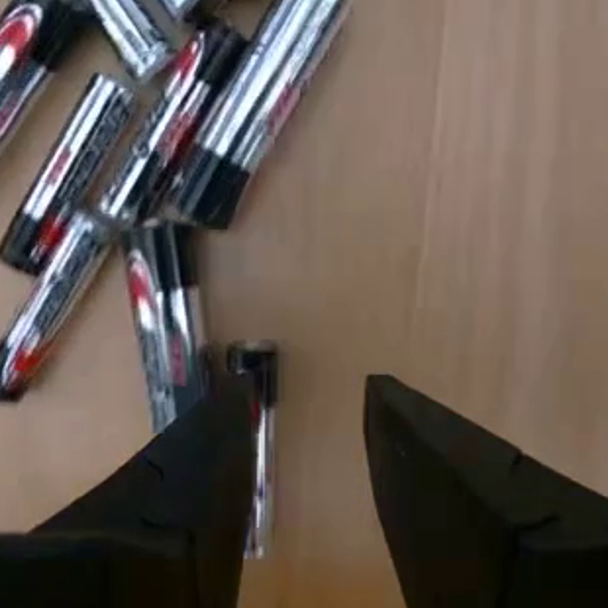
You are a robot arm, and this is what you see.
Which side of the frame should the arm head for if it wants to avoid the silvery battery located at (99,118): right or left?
right
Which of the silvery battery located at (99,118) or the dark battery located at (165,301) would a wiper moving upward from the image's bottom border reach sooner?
the dark battery
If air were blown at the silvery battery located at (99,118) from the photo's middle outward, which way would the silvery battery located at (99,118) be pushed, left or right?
left
